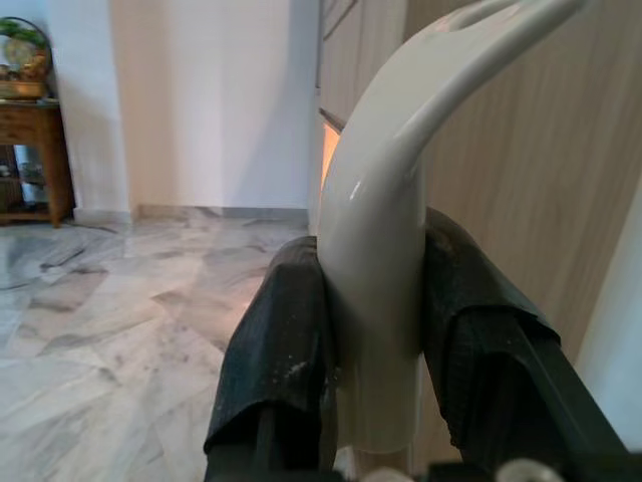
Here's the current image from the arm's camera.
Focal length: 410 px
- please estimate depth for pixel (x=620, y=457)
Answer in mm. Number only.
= 64
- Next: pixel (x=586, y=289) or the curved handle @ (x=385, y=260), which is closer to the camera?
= curved handle @ (x=385, y=260)
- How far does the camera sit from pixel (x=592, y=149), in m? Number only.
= 0.658
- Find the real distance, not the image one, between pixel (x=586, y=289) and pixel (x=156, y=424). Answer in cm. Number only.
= 102.7
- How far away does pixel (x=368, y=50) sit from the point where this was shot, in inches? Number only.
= 31.1
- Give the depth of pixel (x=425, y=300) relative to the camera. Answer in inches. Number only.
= 2.8
